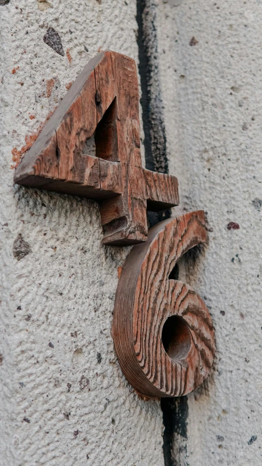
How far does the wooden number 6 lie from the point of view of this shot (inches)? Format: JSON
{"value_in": 21.9}
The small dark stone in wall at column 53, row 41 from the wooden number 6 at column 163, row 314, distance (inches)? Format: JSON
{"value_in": 9.8}
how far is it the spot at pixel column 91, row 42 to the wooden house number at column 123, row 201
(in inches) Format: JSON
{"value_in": 6.0}
